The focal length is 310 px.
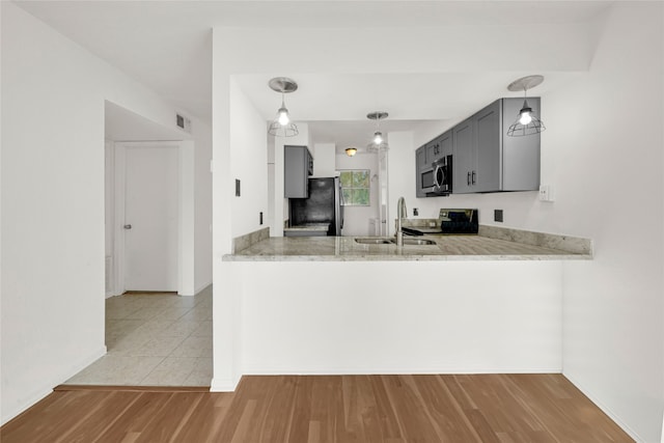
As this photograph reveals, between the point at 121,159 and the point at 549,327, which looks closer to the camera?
the point at 549,327

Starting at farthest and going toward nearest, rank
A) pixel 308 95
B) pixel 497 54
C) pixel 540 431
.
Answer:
pixel 308 95 > pixel 497 54 > pixel 540 431

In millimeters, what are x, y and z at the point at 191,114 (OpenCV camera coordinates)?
(-1783, -1355, 3941)

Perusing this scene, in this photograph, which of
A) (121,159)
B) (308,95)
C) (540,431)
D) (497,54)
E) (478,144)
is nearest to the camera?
(540,431)

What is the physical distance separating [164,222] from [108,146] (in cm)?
118

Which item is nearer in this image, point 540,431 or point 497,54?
point 540,431

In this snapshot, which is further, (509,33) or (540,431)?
(509,33)

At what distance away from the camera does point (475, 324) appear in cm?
219

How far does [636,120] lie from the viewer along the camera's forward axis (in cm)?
160

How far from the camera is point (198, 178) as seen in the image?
4242mm

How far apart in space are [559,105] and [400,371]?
220 cm

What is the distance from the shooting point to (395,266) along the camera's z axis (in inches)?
86.4

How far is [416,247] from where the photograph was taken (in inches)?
87.2

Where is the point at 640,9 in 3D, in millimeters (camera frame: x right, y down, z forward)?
(1573, -1079, 1584)

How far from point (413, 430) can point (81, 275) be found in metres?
2.47

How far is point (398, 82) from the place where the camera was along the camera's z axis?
2.12m

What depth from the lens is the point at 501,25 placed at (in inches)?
77.1

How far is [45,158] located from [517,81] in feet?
10.4

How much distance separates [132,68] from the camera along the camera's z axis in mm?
2621

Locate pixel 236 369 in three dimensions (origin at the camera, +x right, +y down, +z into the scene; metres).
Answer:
(-0.64, 0.99, 2.08)

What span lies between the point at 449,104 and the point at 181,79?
93.7 inches

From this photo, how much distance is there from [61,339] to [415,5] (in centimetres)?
312

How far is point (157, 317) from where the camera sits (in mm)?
3330
